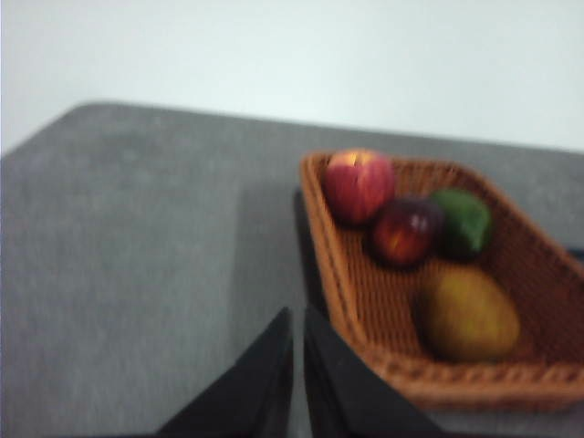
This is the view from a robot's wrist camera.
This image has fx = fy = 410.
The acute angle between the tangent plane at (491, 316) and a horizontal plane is 19 deg.
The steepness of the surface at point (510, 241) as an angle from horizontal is 66 deg.
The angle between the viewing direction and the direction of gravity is 60 deg.
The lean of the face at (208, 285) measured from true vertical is 90 deg.
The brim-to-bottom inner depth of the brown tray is 5.4 centimeters.
